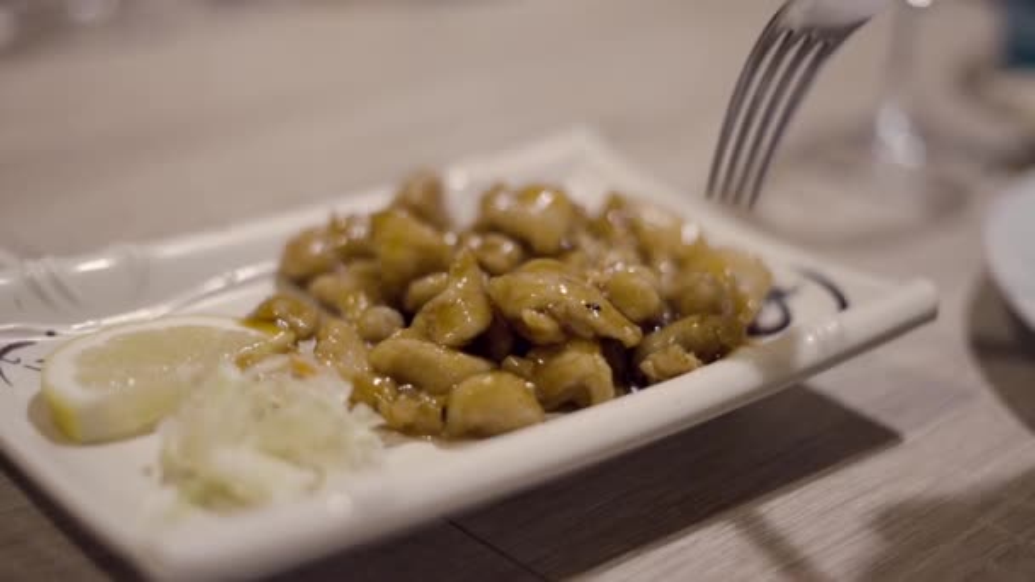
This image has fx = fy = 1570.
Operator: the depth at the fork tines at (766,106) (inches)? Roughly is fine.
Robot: 17 inches.
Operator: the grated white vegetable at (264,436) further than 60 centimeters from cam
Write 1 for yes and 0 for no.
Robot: 0
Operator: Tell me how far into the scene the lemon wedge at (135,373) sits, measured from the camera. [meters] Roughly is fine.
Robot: 0.38 meters.
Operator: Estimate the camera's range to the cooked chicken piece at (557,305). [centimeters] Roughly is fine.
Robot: 39 centimeters.
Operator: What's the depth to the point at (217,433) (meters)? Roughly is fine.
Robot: 0.35 meters.
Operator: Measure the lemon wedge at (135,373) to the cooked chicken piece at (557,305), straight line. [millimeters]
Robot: 104 millimeters.
